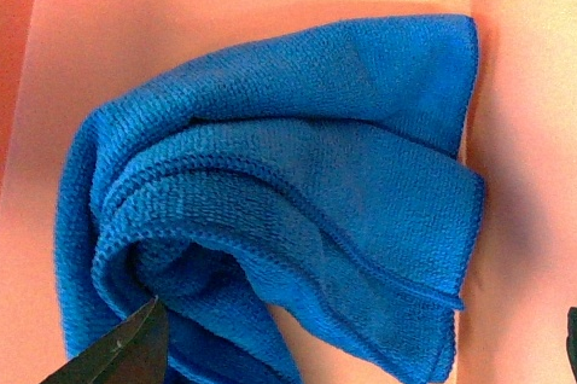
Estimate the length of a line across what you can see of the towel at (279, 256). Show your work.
Real span ≈ 17.0 cm
Edges: (56, 266), (471, 249)
Apparent span = √((471 − 56)² + (266 − 249)²) = 415 px
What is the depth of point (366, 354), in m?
0.199
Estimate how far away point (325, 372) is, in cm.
23.7
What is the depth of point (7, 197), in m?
0.229
